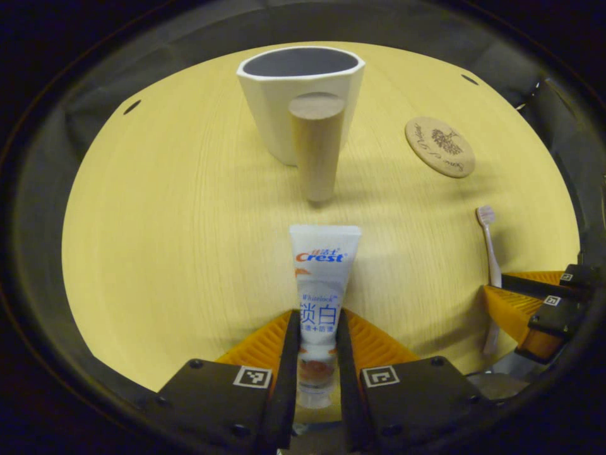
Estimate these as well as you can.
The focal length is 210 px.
Please report the distance between the lens and the coaster located at x=439, y=146. Use metres. Use a full sentence.
The z-distance from the camera to the coaster located at x=439, y=146 is 0.171 metres.

Please tell me the depth of the cup located at x=292, y=94 as seen from the camera. Use metres. Use a full sentence.
Relative to the camera, the cup located at x=292, y=94 sits at a depth of 0.091 metres.

Which is farther out, point x=184, y=358 or point x=213, y=127? Use a full sentence.
Depth comparison of point x=184, y=358 and point x=213, y=127: the farther is point x=213, y=127.

What's the camera depth reading for point x=219, y=150 in metres? Use a full sentence.
Relative to the camera, point x=219, y=150 sits at a depth of 0.185 metres.

Which is nearer to us in this shot, point x=391, y=152 or point x=365, y=347? Use a full sentence.
Between point x=391, y=152 and point x=365, y=347, the one more in the foreground is point x=365, y=347.

Which is further off, point x=287, y=85 or point x=356, y=154? Use a full sentence.
Of point x=287, y=85 and point x=356, y=154, the more distant from the viewpoint is point x=356, y=154.

